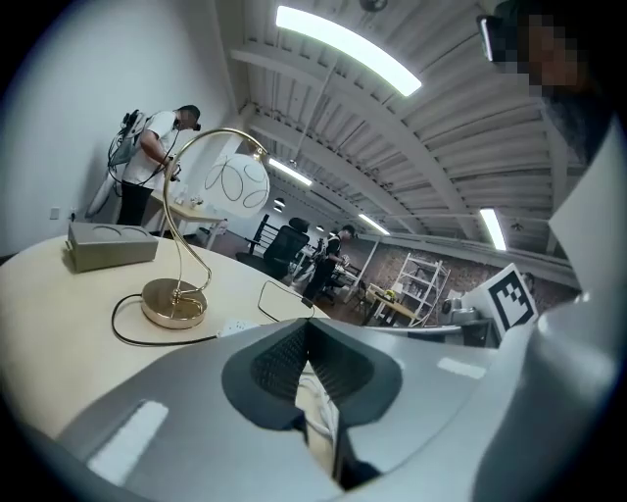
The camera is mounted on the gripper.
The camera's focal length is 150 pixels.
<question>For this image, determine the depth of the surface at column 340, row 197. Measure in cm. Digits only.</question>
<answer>455.4</answer>
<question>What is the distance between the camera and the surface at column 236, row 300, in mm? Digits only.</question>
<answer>421</answer>
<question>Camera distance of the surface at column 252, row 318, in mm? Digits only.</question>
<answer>378</answer>
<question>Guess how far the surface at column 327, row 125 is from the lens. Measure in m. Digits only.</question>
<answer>2.107</answer>
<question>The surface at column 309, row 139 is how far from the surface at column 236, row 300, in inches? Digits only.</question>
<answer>125.7</answer>
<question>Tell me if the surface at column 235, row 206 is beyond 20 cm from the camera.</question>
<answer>yes</answer>
